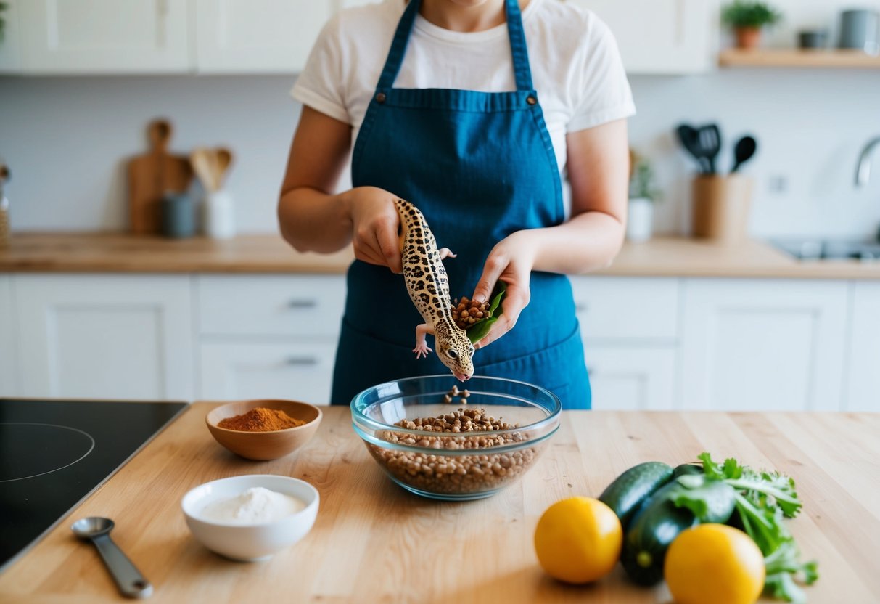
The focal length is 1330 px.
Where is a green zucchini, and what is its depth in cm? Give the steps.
Position in the image: (654, 536)
Endpoints: (632, 580), (677, 483)
Apparent size = sqrt((677 - 632)**2 + (580 - 483)**2) = 107 px
Actual size ~ 10.3 cm
Depth = focal length * actual size / apparent size = 1330 * 10.3 / 107 = 128.0 cm
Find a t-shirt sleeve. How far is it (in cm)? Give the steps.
Position in the image: (599, 81)
Endpoints: (598, 125), (602, 21)
Apparent size = sqrt((602 - 598)**2 + (125 - 21)**2) = 104 px
Actual size ~ 14.5 cm
Depth = focal length * actual size / apparent size = 1330 * 14.5 / 104 = 185.4 cm
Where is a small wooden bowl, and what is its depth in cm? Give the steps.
Position in the image: (264, 439)
Endpoints: (207, 429), (319, 423)
Apparent size = sqrt((319 - 207)**2 + (429 - 423)**2) = 112 px
Actual size ~ 13.0 cm
Depth = focal length * actual size / apparent size = 1330 * 13.0 / 112 = 154.4 cm
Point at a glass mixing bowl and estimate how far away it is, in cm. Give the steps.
Position in the image: (462, 449)
Endpoints: (355, 430), (556, 431)
Apparent size = sqrt((556 - 355)**2 + (431 - 430)**2) = 201 px
Actual size ~ 22.0 cm
Depth = focal length * actual size / apparent size = 1330 * 22.0 / 201 = 145.6 cm
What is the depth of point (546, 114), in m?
1.871
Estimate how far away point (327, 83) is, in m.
1.899
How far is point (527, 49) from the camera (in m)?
1.876
